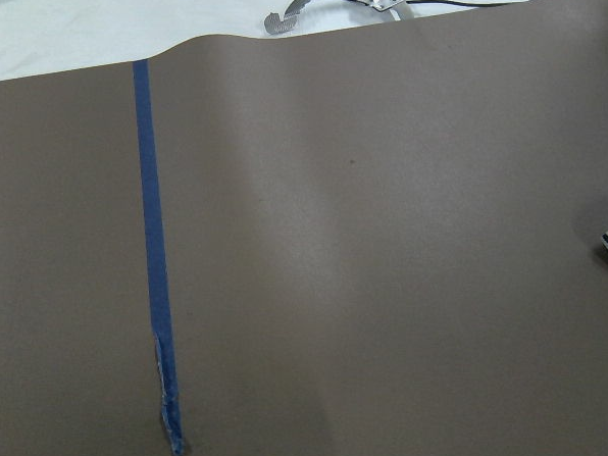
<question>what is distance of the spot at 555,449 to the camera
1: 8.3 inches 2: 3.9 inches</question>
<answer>1: 8.3 inches</answer>
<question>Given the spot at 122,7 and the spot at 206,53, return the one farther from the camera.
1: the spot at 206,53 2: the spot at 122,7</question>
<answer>2: the spot at 122,7</answer>
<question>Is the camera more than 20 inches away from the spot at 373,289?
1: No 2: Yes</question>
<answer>1: No</answer>
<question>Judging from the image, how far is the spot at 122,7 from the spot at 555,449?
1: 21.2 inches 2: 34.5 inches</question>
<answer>1: 21.2 inches</answer>
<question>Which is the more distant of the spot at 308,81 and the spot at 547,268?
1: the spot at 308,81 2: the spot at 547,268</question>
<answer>1: the spot at 308,81</answer>
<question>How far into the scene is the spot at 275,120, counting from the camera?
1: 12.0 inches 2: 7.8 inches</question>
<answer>1: 12.0 inches</answer>
